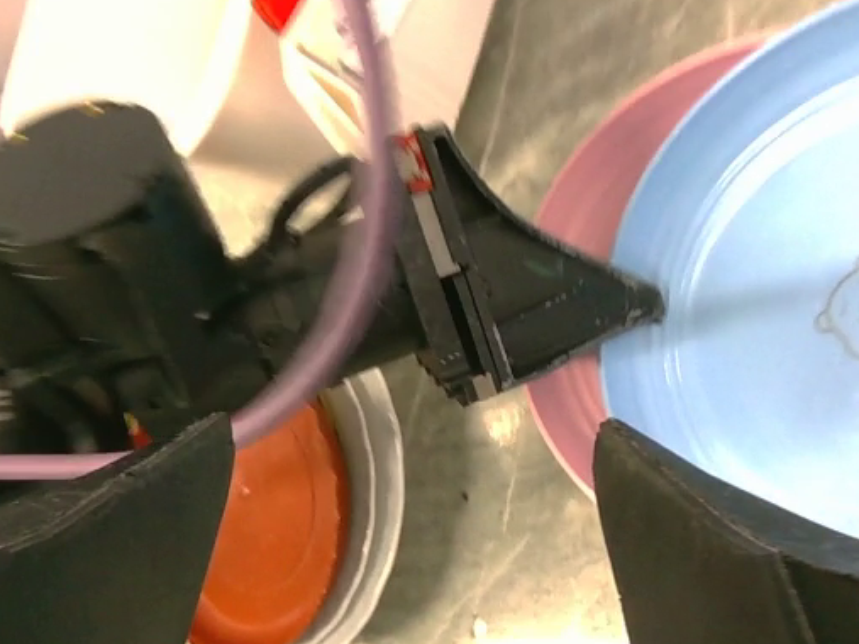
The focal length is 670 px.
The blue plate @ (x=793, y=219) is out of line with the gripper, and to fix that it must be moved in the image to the left.
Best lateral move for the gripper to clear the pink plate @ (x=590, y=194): left.
